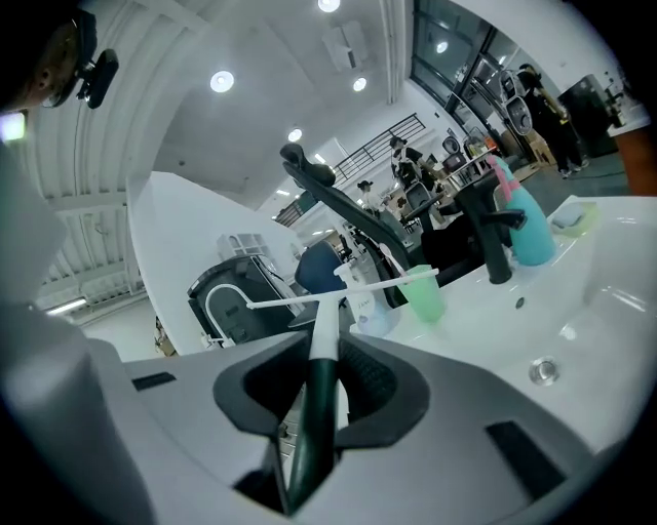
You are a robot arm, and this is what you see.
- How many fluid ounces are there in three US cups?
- There are 24 US fluid ounces in three US cups.
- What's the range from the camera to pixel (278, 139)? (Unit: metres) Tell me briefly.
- Approximately 4.16m.
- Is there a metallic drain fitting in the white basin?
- Yes, there is.
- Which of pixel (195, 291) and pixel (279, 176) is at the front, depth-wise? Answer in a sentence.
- Pixel (195, 291) is the nearer one.
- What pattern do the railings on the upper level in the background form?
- The dark railings form a pattern of parallel bars.
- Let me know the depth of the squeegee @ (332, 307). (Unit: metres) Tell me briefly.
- Roughly 0.13m from the viewpoint.
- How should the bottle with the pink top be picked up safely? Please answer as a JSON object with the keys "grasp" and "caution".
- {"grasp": "Hold the bottle firmly around its blue body and keep it upright.", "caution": "Avoid pressing on the pink top, as this might release the contents."}
